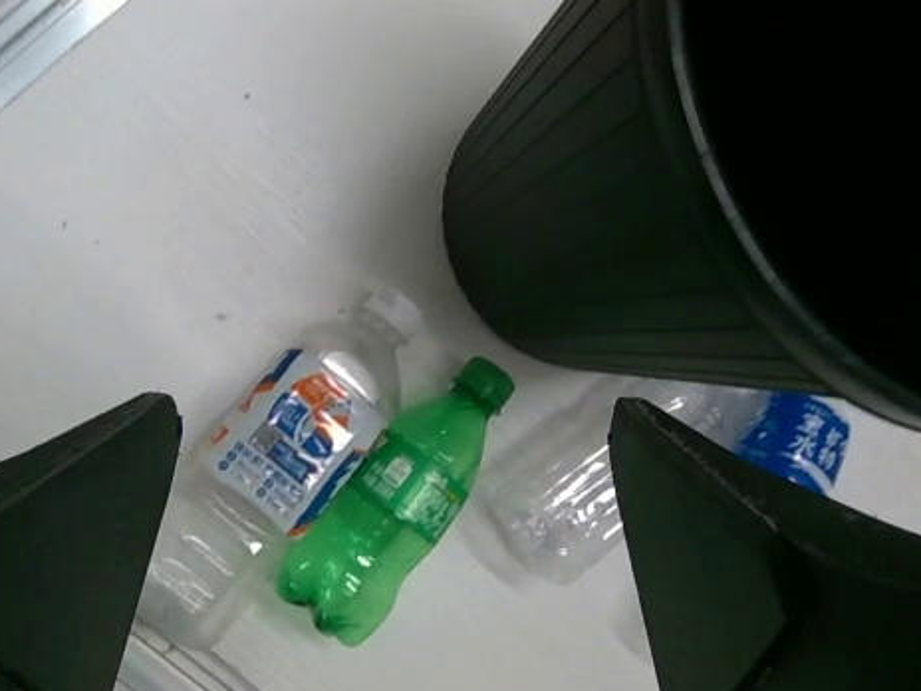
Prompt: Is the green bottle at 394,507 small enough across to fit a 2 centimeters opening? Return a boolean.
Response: False

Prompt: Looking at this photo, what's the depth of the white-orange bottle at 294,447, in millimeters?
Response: Around 364 millimeters

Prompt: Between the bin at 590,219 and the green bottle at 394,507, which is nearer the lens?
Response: The bin

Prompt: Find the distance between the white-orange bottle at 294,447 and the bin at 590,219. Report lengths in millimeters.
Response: Around 176 millimeters

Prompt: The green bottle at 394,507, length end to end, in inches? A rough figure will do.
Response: Around 6 inches

